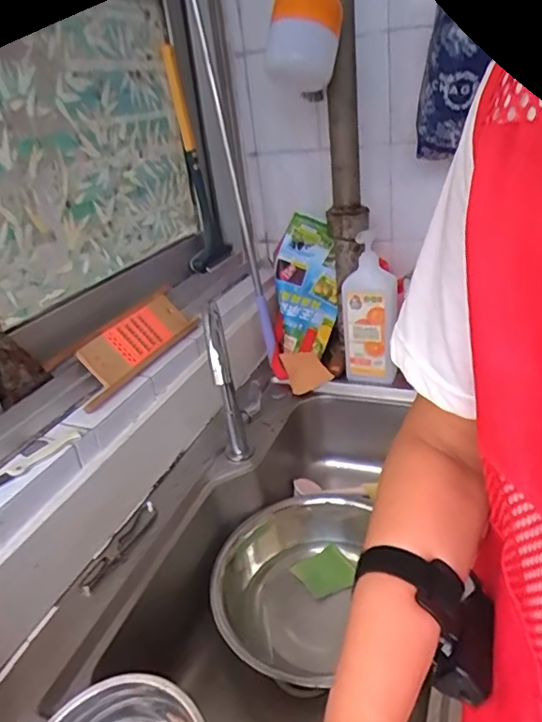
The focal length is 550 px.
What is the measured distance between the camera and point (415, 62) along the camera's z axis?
1115 millimetres

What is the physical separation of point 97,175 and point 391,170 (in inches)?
23.38

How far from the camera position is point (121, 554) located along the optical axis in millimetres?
777

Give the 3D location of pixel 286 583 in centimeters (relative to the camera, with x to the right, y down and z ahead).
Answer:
(2.6, 37.3, 92.3)

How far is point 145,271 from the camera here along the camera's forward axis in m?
1.080

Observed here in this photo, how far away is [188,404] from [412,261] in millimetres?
615

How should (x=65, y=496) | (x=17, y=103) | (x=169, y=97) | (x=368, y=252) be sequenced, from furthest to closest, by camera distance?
1. (x=169, y=97)
2. (x=368, y=252)
3. (x=17, y=103)
4. (x=65, y=496)

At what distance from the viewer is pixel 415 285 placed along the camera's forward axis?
14.65 inches

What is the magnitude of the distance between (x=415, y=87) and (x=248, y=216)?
0.450 meters

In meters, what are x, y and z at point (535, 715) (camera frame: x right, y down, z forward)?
(0.144, 0.193, 0.299)

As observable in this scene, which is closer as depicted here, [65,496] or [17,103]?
[65,496]

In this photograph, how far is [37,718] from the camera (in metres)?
0.582

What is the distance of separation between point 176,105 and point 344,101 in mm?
369

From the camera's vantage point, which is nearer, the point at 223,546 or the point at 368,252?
the point at 223,546

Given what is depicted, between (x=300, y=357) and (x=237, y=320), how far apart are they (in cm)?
16.0

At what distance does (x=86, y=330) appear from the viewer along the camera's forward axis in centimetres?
94.4

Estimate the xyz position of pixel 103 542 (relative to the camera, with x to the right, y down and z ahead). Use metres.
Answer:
(-0.239, 0.259, 0.787)

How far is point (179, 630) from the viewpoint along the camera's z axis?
849 millimetres

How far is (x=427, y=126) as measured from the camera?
98.8 centimetres

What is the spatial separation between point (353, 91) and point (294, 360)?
1.758 ft

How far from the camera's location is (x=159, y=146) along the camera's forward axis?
1115mm

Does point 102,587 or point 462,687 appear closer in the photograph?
point 462,687

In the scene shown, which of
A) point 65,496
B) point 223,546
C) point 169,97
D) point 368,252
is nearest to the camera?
point 65,496
